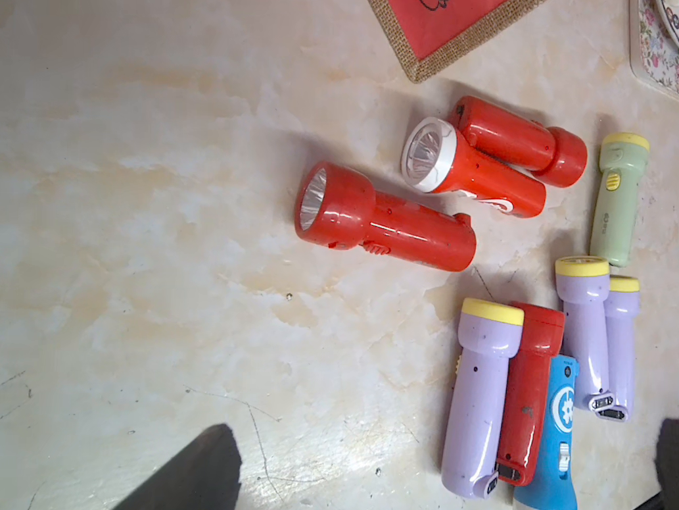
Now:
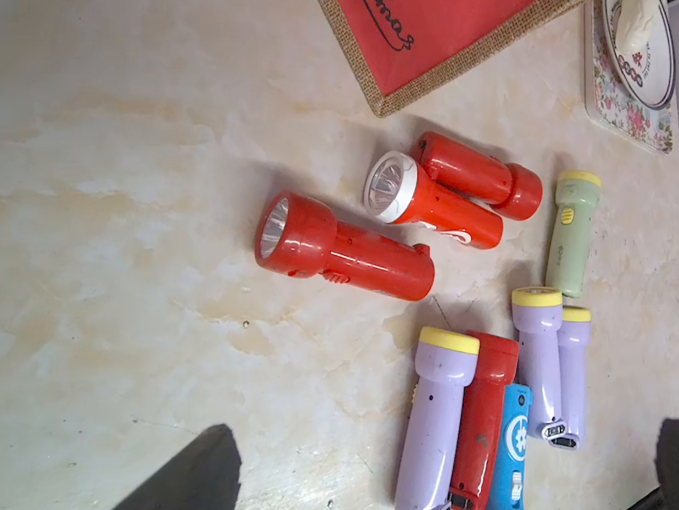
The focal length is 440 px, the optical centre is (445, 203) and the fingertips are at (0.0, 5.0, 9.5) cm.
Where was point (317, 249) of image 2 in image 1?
[356, 220]
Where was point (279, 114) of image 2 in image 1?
[313, 82]
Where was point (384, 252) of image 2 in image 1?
[424, 222]
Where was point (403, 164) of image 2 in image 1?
[442, 131]
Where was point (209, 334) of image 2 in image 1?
[253, 306]
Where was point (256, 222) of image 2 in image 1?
[295, 194]
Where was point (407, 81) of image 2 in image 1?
[442, 42]
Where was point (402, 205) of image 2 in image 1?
[441, 174]
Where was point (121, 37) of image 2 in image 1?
[152, 9]
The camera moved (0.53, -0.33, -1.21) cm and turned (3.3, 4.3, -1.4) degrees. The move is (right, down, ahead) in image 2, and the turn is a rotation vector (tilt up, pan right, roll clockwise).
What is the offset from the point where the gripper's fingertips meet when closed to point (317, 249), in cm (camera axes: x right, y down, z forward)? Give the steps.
In image 1: (356, 220)
Lens distortion: small
With the camera's turn undone = (356, 220) rotated by (-3.3, -4.3, 1.4) degrees = (320, 243)
Parallax in y = 243 - 249 = -6 px, too small to triangulate
Estimated depth: about 25.5 cm
Right of the camera: about -7.4 cm
Down from the camera: about 2.5 cm
Offset = (right, down, depth) - fingertips = (-7.4, 2.5, 25.5) - (0.0, 5.0, 9.5) = (-7.4, -2.5, 16.0) cm
Would closing now pinch that exact spot? no
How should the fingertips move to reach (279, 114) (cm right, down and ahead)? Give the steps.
In image 1: (313, 82)
Lens distortion: small, but non-square pixels can throw off triangulation
Estimated depth: about 29.3 cm
Right of the camera: about -11.0 cm
Down from the camera: about -5.5 cm
Offset = (right, down, depth) - fingertips = (-11.0, -5.5, 29.3) - (0.0, 5.0, 9.5) = (-11.0, -10.5, 19.8) cm
Would closing now pinch that exact spot? no
